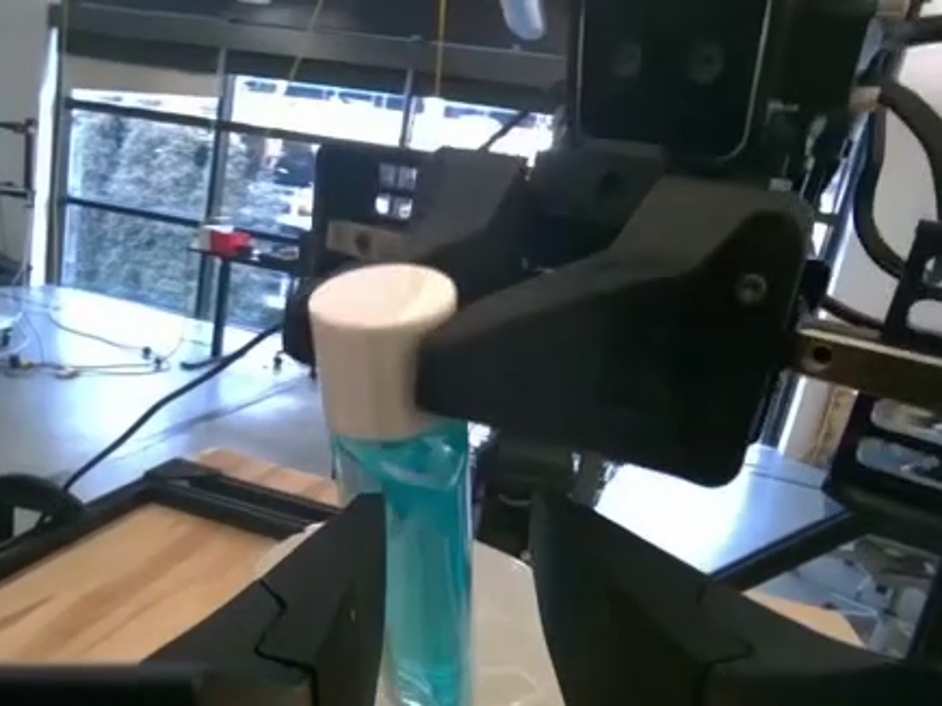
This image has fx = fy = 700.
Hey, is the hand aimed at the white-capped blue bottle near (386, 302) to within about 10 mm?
no
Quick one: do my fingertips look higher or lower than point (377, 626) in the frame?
higher
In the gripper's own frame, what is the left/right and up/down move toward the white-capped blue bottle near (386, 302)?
13 mm left, then 33 mm up
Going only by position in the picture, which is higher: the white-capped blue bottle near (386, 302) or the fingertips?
the white-capped blue bottle near (386, 302)
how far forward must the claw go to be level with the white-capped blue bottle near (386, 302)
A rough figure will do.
approximately 8 mm
